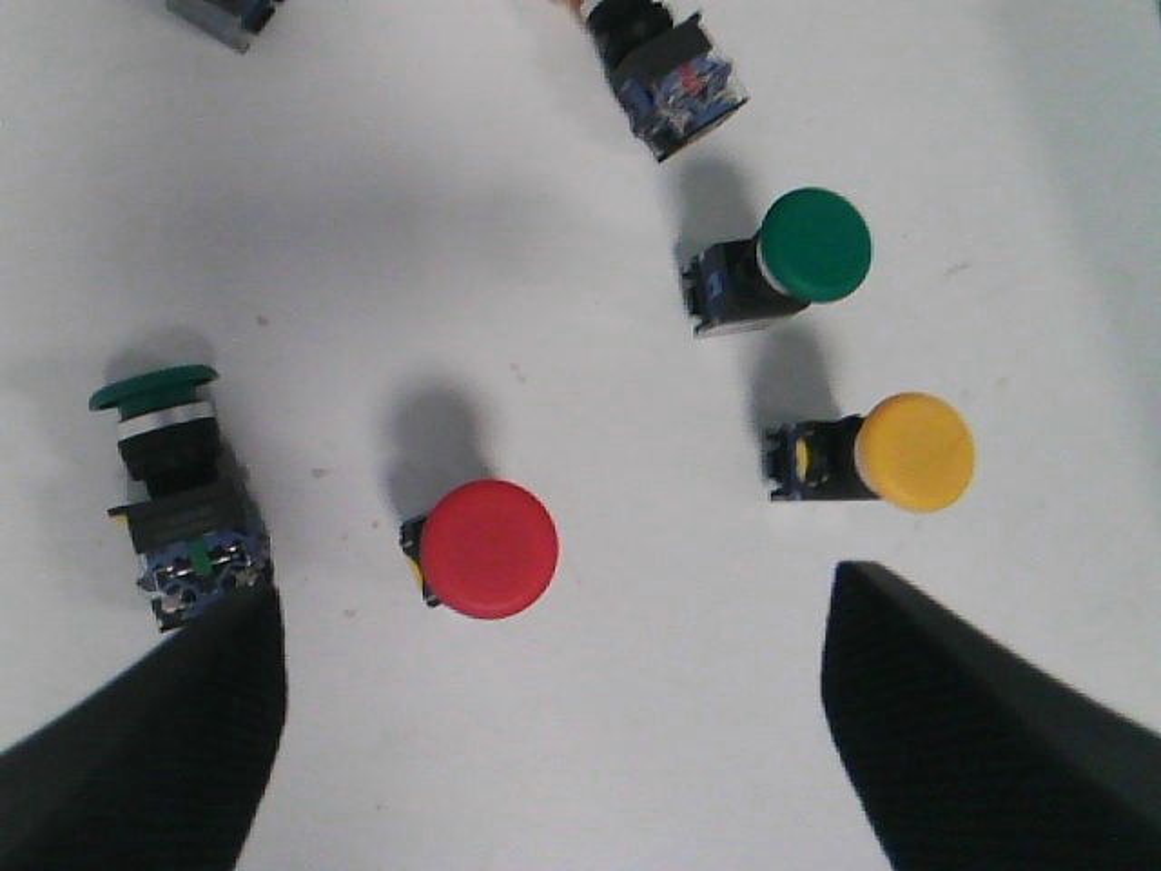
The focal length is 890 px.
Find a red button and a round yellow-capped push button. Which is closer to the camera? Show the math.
Red button: pixel (490, 548), depth ~ 24.3 cm
Round yellow-capped push button: pixel (913, 445), depth ~ 28.3 cm
Depths: 24.3 < 28.3
Closer to the camera: red button
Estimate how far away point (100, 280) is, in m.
0.303
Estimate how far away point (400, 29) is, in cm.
34.1
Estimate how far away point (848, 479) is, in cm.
31.0
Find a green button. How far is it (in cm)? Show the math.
Location: (811, 236)
Edges: (815, 189), (815, 302)
Size in pixels = 302 - 189 = 113 px
Physical size ~ 3.7 cm
Depth = focal length * physical size / size in pixels = 890 * 3.7 / 113 = 29.1 cm
